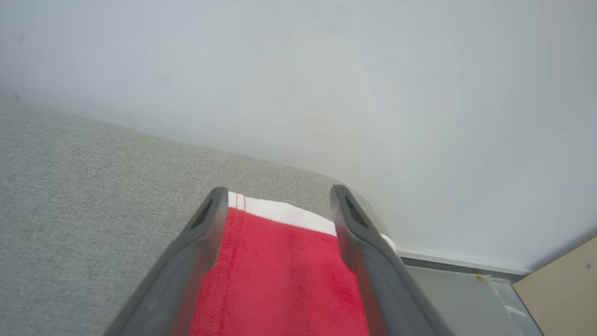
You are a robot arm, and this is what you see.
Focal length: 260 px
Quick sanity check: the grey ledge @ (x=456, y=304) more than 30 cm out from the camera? yes
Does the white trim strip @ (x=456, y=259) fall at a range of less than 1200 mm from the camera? yes
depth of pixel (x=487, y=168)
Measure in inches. Maybe 19.6 in.
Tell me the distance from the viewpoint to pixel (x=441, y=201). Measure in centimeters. I'd say 54.0 cm.
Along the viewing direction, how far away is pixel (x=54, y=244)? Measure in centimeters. Maybe 14.4 cm.
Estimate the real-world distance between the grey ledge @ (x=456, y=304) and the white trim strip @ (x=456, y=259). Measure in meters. I get 0.118 m.
